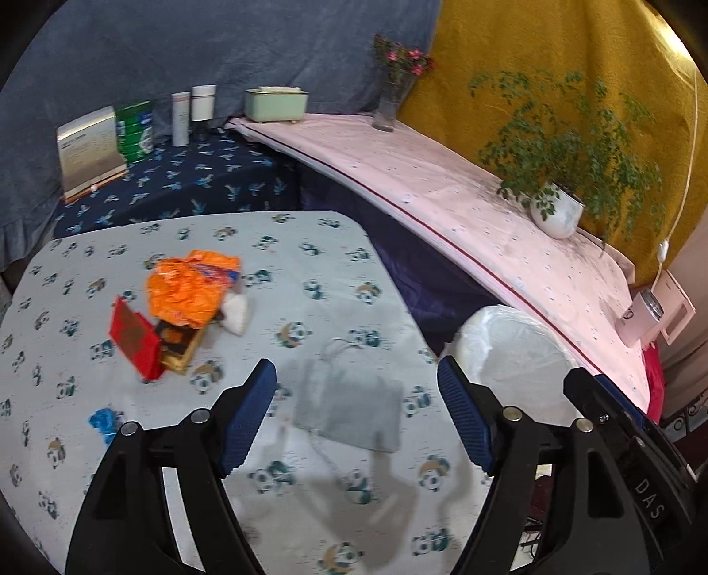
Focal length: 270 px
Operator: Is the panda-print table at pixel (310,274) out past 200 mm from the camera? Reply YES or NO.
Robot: YES.
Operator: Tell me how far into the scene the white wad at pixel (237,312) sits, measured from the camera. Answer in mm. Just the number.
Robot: 254
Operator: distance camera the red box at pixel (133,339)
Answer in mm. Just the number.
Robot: 201
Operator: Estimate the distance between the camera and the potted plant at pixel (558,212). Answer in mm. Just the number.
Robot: 568
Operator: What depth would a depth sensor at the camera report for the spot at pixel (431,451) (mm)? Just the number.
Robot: 219
